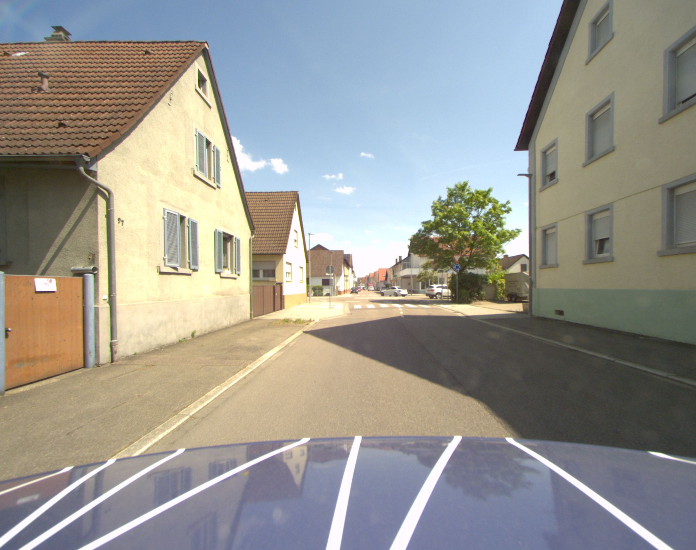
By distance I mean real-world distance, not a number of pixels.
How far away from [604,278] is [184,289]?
12.7 m

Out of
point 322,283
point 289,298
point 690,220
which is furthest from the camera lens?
point 322,283

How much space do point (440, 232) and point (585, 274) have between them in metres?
15.1

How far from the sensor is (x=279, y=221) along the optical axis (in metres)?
21.4

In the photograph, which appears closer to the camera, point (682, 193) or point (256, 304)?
point (682, 193)

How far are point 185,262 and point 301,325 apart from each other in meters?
5.03

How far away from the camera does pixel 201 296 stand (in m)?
9.38

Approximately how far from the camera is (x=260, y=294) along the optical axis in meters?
15.1

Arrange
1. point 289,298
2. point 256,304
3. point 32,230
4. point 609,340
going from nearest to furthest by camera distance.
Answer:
1. point 32,230
2. point 609,340
3. point 256,304
4. point 289,298

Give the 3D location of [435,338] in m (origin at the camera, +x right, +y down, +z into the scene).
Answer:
(2.71, 1.98, 8.93)

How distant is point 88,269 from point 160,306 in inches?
79.0

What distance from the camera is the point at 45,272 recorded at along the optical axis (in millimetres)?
5736

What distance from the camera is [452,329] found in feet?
35.4

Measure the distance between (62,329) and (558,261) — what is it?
48.0ft

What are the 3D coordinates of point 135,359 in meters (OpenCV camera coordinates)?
(-4.67, 1.88, 6.59)

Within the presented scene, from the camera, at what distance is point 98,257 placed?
19.1 ft

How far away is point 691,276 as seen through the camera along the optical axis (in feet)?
21.1

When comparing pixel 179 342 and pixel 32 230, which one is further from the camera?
pixel 179 342

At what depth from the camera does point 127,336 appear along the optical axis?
6.39 m

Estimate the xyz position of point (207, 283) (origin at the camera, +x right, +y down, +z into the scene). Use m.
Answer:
(-4.53, 0.30, 9.71)

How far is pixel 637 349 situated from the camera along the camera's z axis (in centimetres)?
677

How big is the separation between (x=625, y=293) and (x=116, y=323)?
42.4 feet

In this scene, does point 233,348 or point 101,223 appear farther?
point 233,348
